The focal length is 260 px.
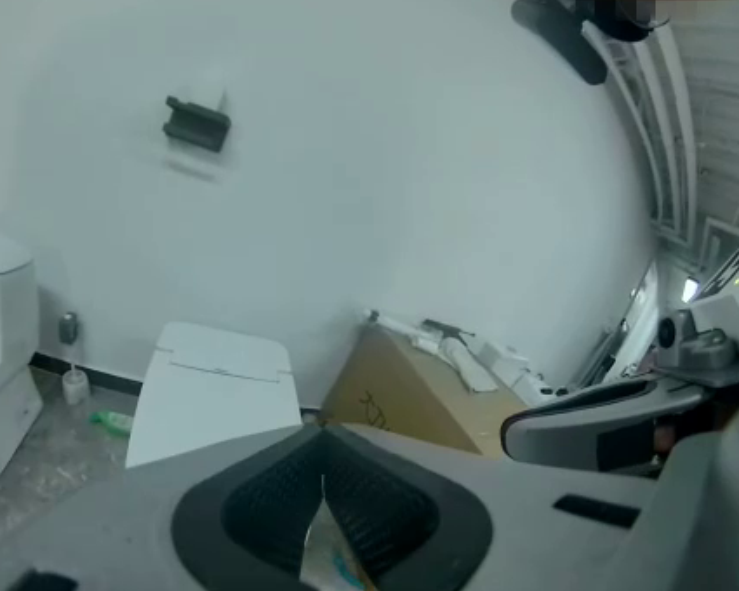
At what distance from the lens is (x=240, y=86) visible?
21.58 inches

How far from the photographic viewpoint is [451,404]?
0.698m

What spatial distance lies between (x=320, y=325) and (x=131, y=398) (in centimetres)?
85.3

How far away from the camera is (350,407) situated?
99.6cm

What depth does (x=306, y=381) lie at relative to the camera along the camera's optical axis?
1088 millimetres

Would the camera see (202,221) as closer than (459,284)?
Yes

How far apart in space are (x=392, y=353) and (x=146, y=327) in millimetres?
875

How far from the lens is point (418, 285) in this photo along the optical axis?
110.4 centimetres

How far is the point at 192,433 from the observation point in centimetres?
40.8

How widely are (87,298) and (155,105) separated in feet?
2.180

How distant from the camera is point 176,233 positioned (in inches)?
24.96

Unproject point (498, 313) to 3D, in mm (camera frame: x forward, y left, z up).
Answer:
(1437, -718, -99)

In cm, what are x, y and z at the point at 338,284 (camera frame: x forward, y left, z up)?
(94.5, 11.2, 4.1)

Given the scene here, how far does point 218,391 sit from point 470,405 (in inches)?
27.67

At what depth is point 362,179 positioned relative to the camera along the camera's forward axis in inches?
32.18

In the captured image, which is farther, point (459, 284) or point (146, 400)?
point (459, 284)

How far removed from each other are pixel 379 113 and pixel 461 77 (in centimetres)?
37.7

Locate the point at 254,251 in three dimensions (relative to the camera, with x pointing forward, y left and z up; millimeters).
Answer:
(765, 360, 144)

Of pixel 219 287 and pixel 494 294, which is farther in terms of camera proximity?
pixel 494 294

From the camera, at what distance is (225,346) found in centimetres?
68.2

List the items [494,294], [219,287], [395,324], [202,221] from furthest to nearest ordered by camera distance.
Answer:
[494,294] → [395,324] → [219,287] → [202,221]

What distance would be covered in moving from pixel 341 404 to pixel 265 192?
87.2cm

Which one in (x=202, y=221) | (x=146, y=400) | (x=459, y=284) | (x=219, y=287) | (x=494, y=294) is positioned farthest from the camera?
(x=494, y=294)
